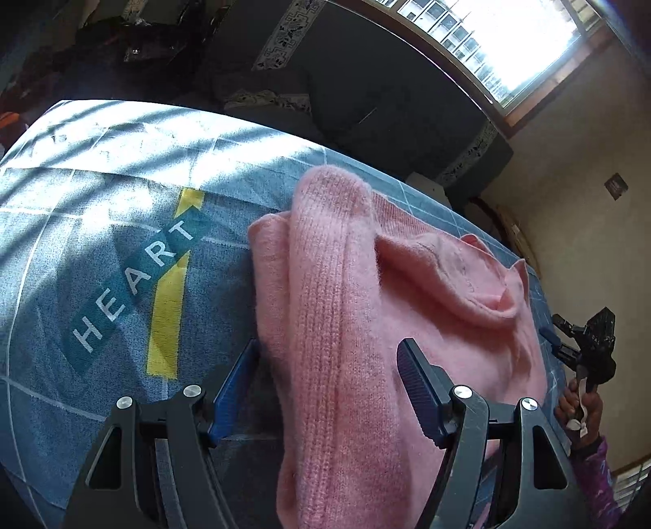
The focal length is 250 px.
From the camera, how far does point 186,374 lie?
0.116 metres

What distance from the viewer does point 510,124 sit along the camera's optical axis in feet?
3.402

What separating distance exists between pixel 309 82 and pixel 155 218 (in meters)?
0.942

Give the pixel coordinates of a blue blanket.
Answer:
(102, 244)

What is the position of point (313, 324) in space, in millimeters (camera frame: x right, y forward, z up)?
(-6, 107, -21)

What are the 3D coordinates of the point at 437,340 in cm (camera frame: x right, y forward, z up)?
(9.3, 19.0, -5.4)

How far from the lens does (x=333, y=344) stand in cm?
10.2

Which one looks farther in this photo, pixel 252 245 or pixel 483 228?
pixel 483 228

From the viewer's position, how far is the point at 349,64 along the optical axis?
714 mm

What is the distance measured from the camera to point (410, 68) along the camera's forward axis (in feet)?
2.366

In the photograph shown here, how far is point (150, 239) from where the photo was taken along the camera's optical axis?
0.449ft

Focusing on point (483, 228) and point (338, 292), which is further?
point (483, 228)

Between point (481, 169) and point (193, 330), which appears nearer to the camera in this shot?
point (193, 330)

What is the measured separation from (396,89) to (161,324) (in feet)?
3.630

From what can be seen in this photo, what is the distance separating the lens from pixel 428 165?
108.2 cm

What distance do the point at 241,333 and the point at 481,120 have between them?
1.369m

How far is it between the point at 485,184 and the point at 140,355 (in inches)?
62.65

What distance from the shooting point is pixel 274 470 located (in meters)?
0.111
